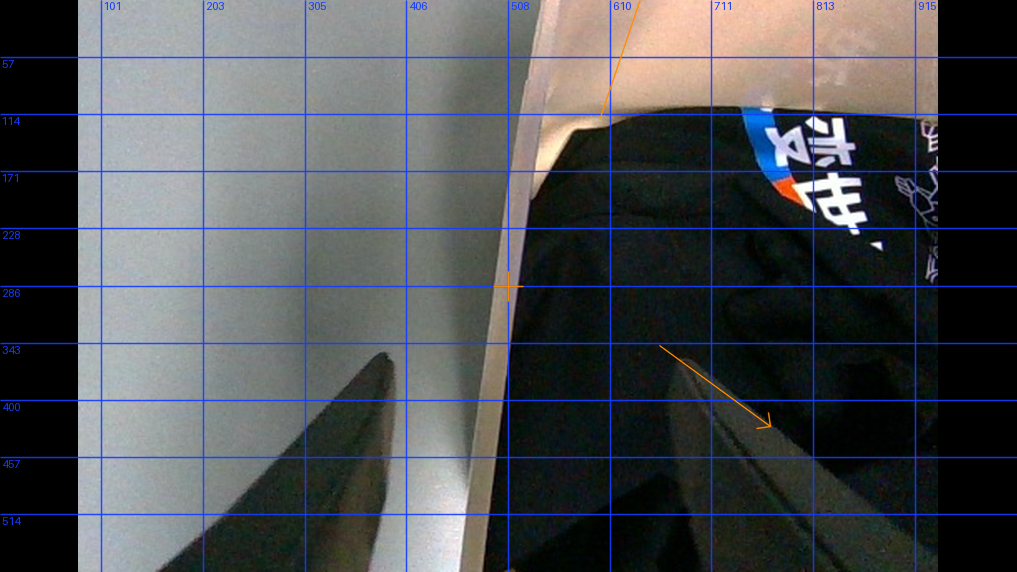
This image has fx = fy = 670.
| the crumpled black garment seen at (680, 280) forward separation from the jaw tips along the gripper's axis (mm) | 152 |
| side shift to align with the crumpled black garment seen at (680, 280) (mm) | right: 79 |
